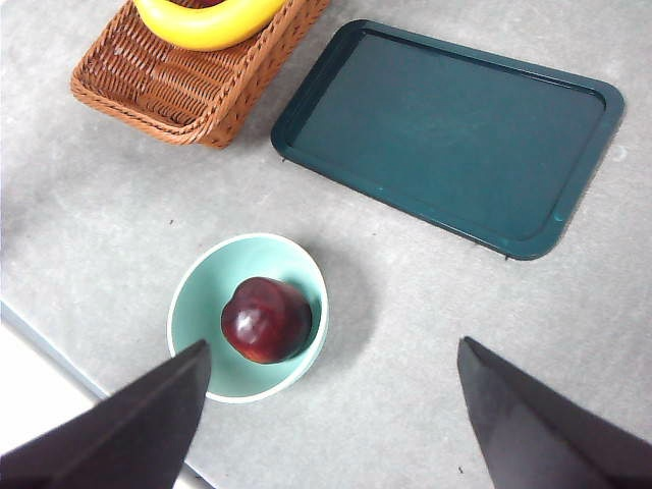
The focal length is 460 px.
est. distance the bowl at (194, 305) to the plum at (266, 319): 7 cm.
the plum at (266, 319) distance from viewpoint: 31 cm.
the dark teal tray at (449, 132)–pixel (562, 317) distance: 17 cm.
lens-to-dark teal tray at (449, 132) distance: 39 cm.
